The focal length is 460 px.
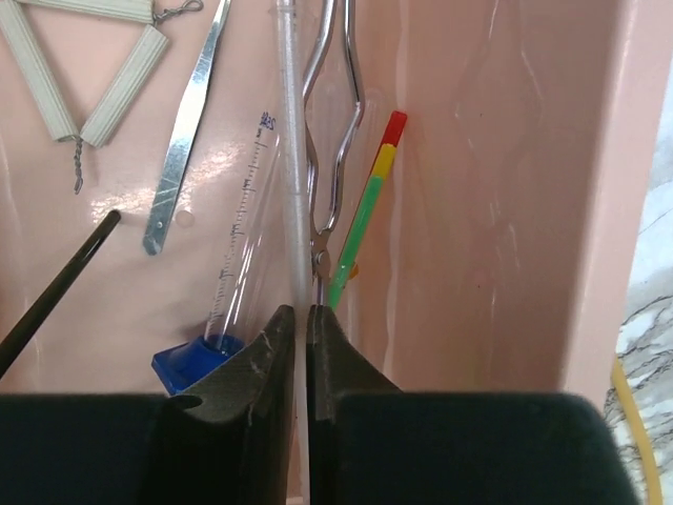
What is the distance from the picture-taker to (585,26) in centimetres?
7.9

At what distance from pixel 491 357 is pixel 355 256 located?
0.086 m

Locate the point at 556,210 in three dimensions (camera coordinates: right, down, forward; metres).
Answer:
(0.043, -0.008, 0.089)

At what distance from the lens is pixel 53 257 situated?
0.679ft

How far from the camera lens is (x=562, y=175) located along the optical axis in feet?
0.286

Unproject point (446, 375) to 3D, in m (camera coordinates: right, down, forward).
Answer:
(0.034, 0.038, 0.143)

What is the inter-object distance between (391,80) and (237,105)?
0.226ft

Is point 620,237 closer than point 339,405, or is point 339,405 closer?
point 339,405

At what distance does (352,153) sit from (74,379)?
0.178m

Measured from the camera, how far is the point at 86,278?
0.212 meters

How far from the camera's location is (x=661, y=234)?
0.816ft

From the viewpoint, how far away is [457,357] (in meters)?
0.135

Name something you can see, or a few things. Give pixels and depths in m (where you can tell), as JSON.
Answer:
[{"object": "clear rod", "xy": [291, 158]}, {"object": "tub wall", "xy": [614, 158], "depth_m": 0.078}]

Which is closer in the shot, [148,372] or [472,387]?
[472,387]

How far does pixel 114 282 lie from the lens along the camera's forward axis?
0.704 feet

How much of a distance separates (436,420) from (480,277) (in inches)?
3.63

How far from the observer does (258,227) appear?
0.215 m

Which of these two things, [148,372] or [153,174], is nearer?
[153,174]
